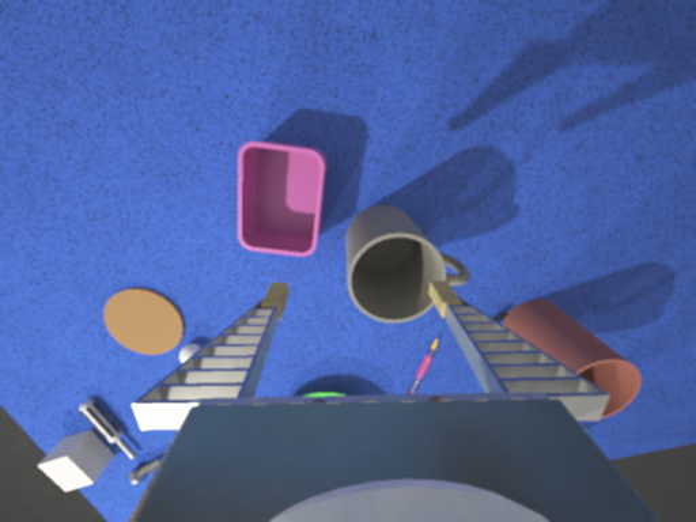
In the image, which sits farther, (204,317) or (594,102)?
(204,317)

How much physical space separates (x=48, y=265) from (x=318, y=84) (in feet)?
1.160

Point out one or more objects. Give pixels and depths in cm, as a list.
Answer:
- mug (394,265): 34.3 cm
- coaster (143,321): 36.4 cm
- pen (423,367): 39.2 cm
- bolt (143,471): 44.1 cm
- bin (280,197): 31.5 cm
- block (76,460): 40.3 cm

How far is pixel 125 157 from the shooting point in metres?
0.301

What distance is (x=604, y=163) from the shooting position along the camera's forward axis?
0.311 metres

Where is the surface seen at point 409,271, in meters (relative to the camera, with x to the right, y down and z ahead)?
(0.063, 0.010, 0.314)

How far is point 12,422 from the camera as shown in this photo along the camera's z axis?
1.398 metres

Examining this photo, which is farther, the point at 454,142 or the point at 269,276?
the point at 269,276

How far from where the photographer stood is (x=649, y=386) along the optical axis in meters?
0.420

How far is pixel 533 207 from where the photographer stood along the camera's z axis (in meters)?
0.326

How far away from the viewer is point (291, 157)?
0.986 feet

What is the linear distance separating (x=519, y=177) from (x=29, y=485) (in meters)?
2.502

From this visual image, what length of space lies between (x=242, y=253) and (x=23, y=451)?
2.046 m

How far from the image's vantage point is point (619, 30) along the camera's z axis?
0.270m

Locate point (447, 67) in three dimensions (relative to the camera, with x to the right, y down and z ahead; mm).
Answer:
(90, -175, 278)

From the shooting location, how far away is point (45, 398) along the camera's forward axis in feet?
1.344

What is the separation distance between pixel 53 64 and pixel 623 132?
53.3 cm
